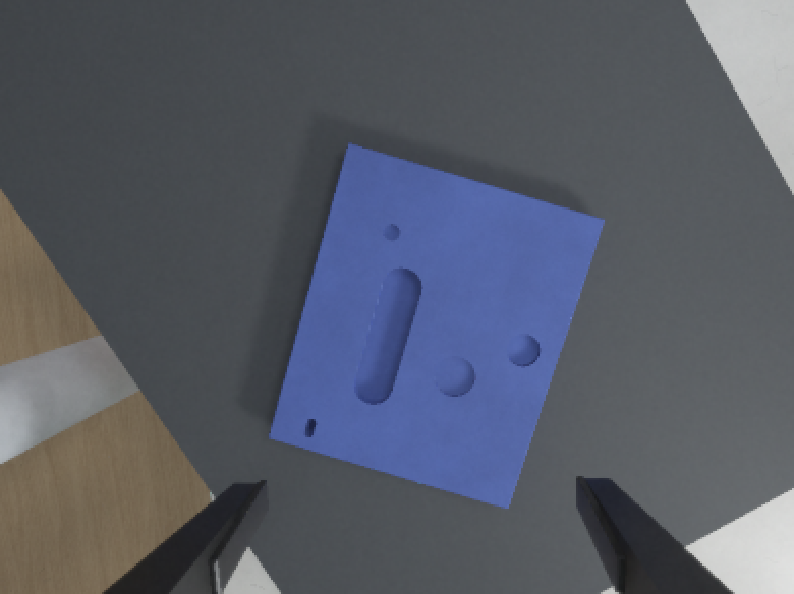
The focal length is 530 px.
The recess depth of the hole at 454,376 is 0.3 cm.
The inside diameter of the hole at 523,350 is 2.0 cm.
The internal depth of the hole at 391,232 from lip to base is 0.4 cm.
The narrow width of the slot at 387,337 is 2.4 cm.
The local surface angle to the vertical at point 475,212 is 90°.
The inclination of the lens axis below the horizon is 81°.
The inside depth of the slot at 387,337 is 0.8 cm.
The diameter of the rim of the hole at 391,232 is 1.0 cm.
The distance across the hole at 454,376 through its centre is 2.5 cm.
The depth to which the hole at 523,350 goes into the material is 0.5 cm.
